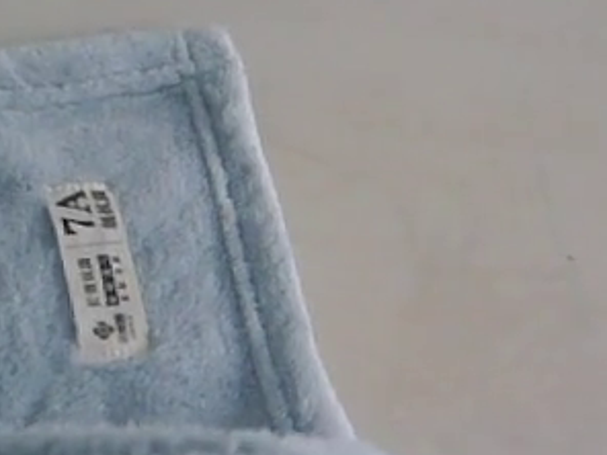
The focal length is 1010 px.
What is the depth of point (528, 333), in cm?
34.6
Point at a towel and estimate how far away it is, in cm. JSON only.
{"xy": [5, 388], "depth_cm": 28.3}
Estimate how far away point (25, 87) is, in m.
0.325
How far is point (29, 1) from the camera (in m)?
0.341
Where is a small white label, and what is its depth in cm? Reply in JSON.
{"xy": [87, 228], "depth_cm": 30.9}
